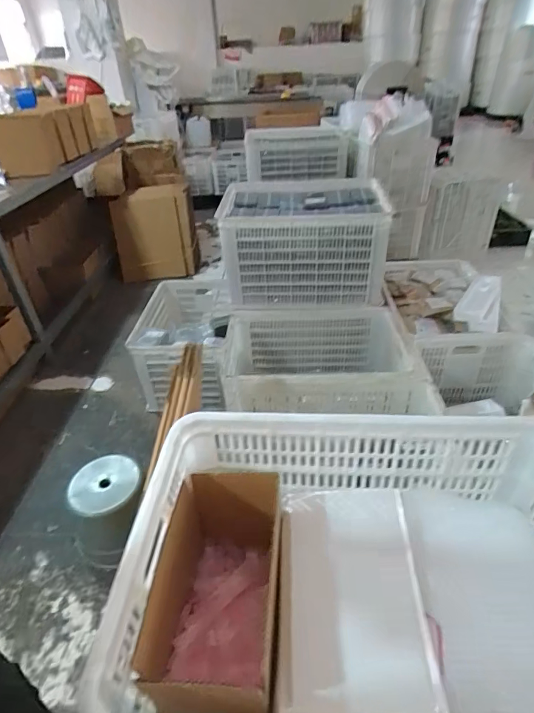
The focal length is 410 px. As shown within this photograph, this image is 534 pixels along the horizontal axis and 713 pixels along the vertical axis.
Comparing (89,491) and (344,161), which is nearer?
(89,491)

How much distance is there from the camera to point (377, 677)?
0.507 meters

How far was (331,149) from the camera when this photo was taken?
205.8 cm

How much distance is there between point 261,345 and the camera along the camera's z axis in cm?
158.1

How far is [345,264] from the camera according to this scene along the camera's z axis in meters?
1.374

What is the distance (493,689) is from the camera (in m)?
0.500

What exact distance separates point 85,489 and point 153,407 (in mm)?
554

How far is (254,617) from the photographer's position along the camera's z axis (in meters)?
0.602

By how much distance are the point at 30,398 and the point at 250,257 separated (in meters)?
1.234

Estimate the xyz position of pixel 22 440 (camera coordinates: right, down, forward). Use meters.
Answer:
(-0.993, 0.339, 1.666)

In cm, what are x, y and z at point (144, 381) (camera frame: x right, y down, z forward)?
(-49.2, 10.1, 165.0)

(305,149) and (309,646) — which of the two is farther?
(305,149)

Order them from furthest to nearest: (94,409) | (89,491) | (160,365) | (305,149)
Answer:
(305,149)
(94,409)
(160,365)
(89,491)

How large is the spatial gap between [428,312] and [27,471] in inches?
62.57

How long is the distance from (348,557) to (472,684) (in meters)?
0.200

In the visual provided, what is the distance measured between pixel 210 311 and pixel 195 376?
1.194m

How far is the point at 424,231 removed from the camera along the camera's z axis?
7.171 feet

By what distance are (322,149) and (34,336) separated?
165.7 cm

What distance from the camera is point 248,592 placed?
643mm

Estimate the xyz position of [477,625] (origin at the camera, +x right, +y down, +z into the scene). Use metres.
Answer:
(0.284, 0.363, 0.552)

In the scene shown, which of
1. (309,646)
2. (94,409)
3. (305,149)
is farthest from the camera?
(305,149)

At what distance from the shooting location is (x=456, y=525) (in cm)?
63.5

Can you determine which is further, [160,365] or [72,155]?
[72,155]
